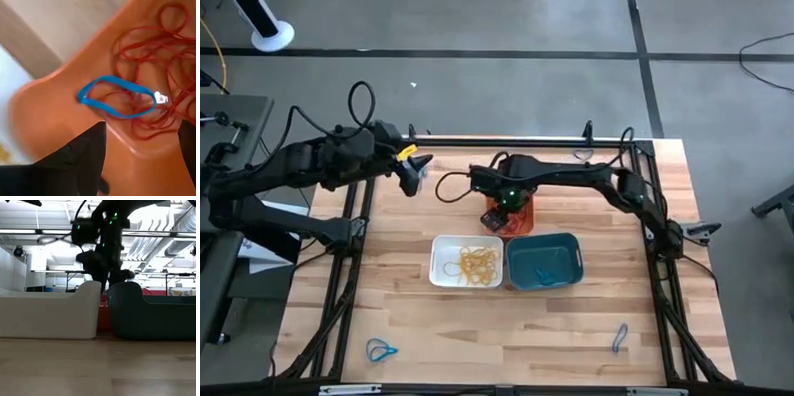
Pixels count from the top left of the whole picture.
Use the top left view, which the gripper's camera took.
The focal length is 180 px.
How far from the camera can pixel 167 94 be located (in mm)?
161

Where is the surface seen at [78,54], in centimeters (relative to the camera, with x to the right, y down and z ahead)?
(-1.2, -2.9, 12.1)

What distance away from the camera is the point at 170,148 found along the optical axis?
0.175 metres

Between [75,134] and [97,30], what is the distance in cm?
9.4

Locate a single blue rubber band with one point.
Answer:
[113,98]

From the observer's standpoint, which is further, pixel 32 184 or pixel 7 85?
pixel 7 85

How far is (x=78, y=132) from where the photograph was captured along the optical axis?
0.516 feet

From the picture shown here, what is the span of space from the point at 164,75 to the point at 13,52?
14.9 centimetres

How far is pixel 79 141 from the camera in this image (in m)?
0.080

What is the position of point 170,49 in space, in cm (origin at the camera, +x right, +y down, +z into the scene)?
(6.4, -4.3, 14.7)

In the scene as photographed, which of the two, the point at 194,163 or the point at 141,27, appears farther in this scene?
the point at 141,27

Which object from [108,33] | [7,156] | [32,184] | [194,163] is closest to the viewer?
[32,184]

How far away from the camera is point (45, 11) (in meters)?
0.169

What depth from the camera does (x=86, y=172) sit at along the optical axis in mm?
72

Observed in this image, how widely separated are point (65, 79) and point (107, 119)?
65mm

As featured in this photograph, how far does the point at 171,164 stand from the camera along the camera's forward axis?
6.39 inches

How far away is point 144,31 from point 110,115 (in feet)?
0.282

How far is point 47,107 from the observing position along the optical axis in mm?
133
